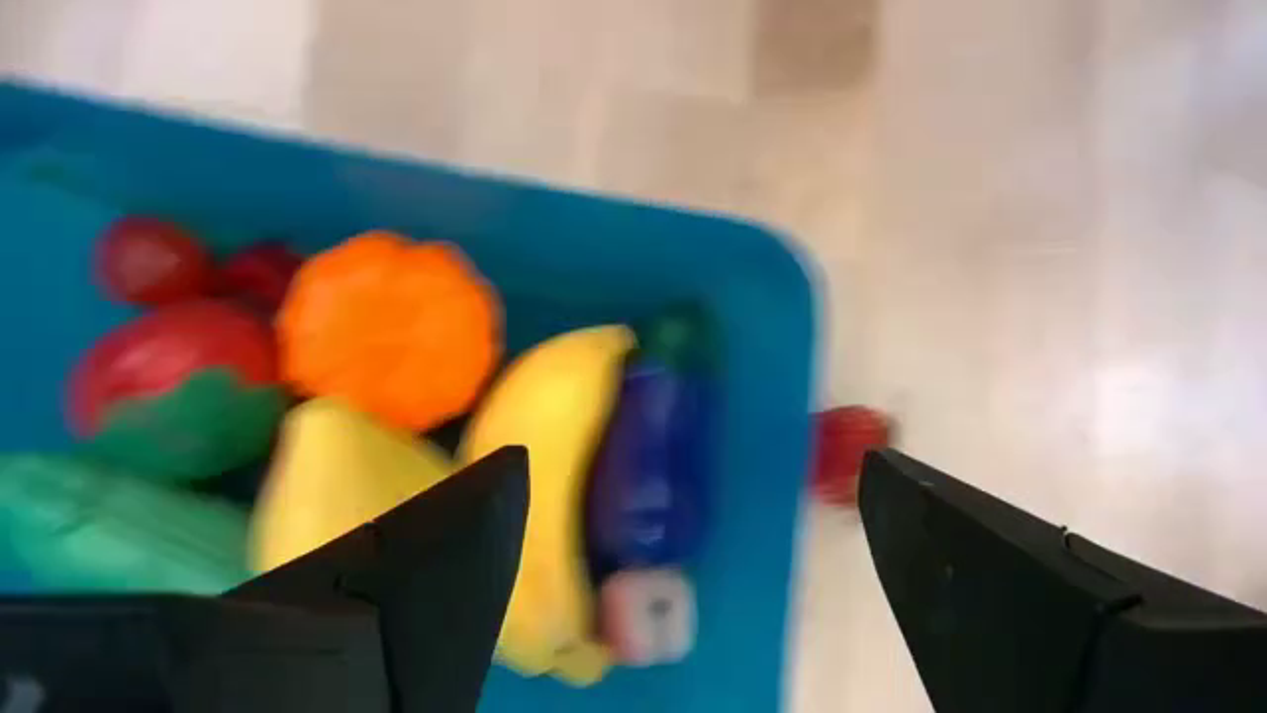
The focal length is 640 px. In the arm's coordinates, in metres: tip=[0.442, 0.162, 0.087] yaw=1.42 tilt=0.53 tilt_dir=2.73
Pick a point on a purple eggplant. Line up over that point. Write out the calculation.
Purple eggplant: at (644, 466)
Where the gripper would land: (646, 472)
Gap right in the picture ≈ 0.000 m
Gap up in the picture ≈ 0.002 m
Picture right, in the arm's axes = (cos(yaw), sin(yaw)) = (cos(1.42), sin(1.42)) = (0.150, 0.989)
Picture up, in the arm's axes = (-sin(yaw), cos(yaw)) = (-0.989, 0.150)
Move = gap right · picture right + gap up · picture up = 0.000 · (0.150, 0.989) + 0.002 · (-0.989, 0.150) = (-0.002, 0.000) m
Target = tip + move = (0.442, 0.162) + (-0.002, 0.000) = (0.440, 0.162) m
Distance to move = √((-0.002)² + 0.000²) = 0.002 m
Lined up to begin with (within 0.02 m)? 0.002 < 0.02, so yes
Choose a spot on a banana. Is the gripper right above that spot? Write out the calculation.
Banana: at (545, 456)
Where the gripper would land: (646, 472)
Gap right in the picture ≈ -0.026 m
Gap up in the picture ≈ 0.004 m
Picture right, in the arm's axes = (cos(yaw), sin(yaw)) = (cos(1.42), sin(1.42)) = (0.150, 0.989)
Picture up, in the arm's axes = (-sin(yaw), cos(yaw)) = (-0.989, 0.150)
Move = gap right · picture right + gap up · picture up = -0.026 · (0.150, 0.989) + 0.004 · (-0.989, 0.150) = (-0.008, -0.025) m
Target = tip + move = (0.442, 0.162) + (-0.008, -0.025) = (0.434, 0.137) m
Distance to move = √((-0.008)² + (-0.025)²) = 0.026 m
Lined up (within 0.02 m)? 0.026 ≥ 0.02, so no
